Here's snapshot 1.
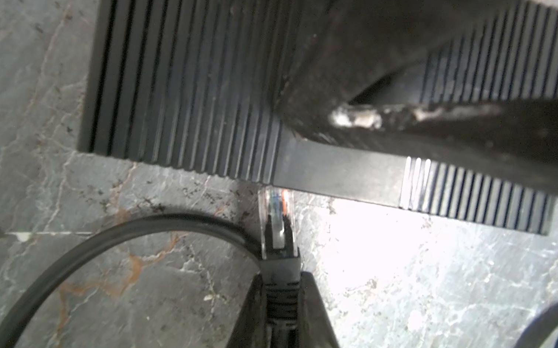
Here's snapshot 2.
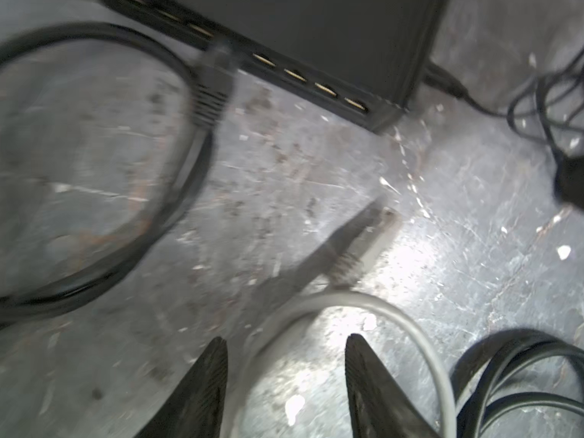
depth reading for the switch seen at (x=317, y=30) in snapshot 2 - 9.6 centimetres.
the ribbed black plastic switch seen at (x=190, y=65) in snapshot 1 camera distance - 6.7 centimetres.
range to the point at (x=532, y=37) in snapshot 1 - 7.9 centimetres.
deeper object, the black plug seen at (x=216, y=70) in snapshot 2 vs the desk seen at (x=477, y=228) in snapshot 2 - The desk.
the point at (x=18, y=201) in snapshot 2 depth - 10.9 centimetres.
